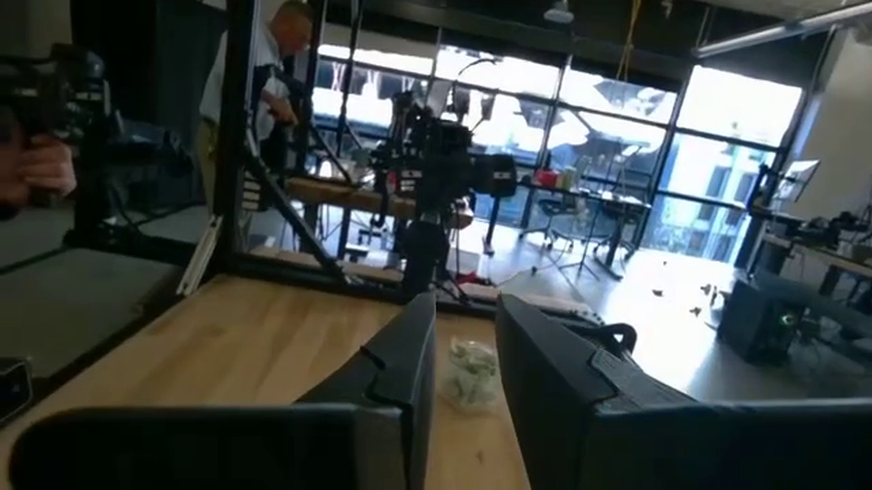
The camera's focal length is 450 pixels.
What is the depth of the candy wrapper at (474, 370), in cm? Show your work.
Physical span ≈ 8.5 cm
Endpoints: (464, 410), (481, 345)
Span in the image = √((481 − 464)² + (410 − 345)²) = 67 px
Depth = focal length × physical span / span in the image = 450 × 8.5 / 67 = 57.1 cm
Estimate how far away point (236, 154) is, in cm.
75.2
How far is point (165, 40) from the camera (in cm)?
297.0
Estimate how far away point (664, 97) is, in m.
4.48
